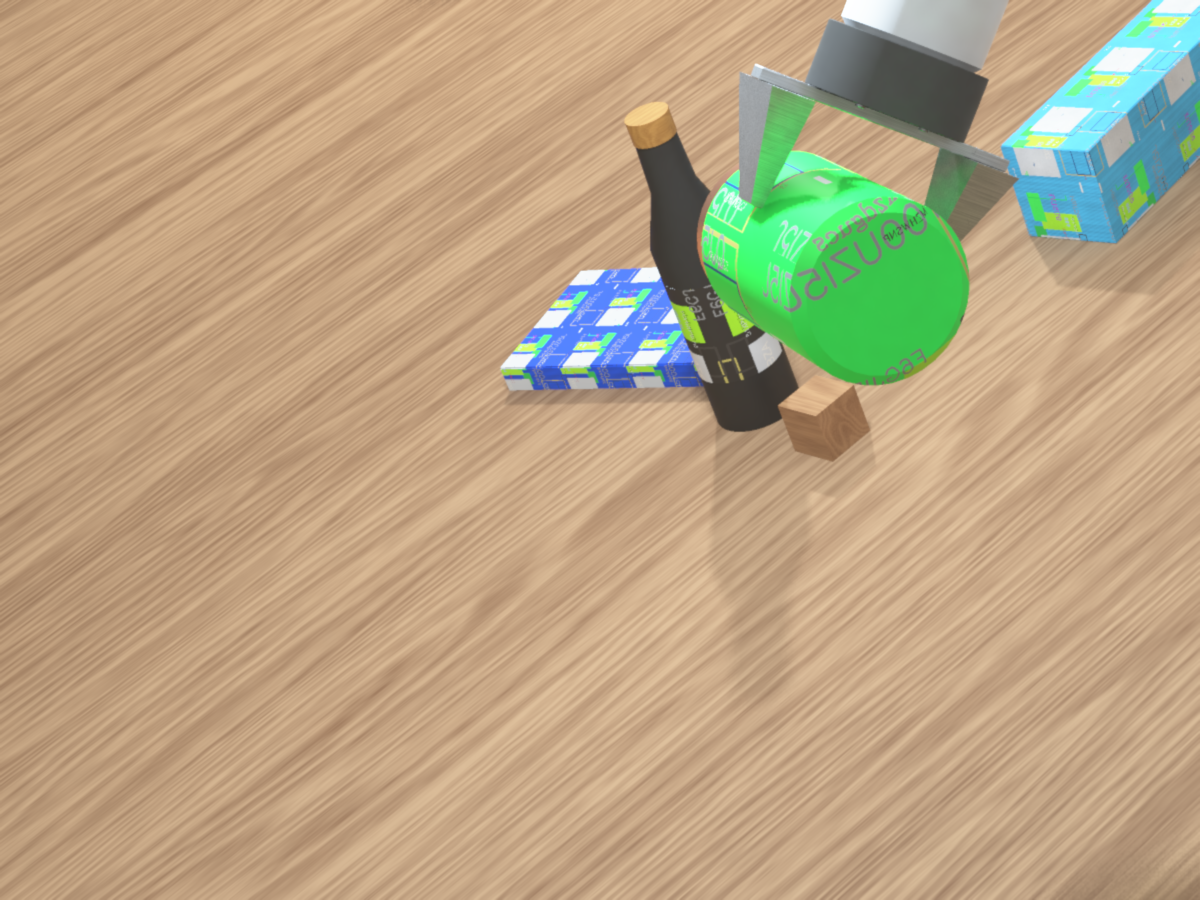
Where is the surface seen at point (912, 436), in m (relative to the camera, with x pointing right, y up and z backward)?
(0.202, 0.009, -2.010)

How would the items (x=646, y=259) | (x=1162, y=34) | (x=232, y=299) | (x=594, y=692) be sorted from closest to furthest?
(x=594, y=692), (x=1162, y=34), (x=646, y=259), (x=232, y=299)

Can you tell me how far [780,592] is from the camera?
1.91 meters

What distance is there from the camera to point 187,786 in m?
1.96

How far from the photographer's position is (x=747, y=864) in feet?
5.58

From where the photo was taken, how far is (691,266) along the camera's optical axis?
202.2 cm

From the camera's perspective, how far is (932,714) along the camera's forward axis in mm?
1755

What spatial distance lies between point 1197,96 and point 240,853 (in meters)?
0.85

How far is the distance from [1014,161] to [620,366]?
12.15 inches

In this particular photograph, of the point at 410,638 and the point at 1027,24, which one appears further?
the point at 1027,24

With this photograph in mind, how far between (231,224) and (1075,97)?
837 millimetres

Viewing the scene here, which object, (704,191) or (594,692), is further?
(704,191)

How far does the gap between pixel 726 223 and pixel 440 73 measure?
137.3cm

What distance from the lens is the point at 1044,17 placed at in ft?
8.08

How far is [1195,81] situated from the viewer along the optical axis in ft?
7.12

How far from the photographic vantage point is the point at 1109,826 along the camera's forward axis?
5.319 ft

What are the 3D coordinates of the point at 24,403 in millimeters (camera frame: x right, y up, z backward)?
(-468, 38, -2528)

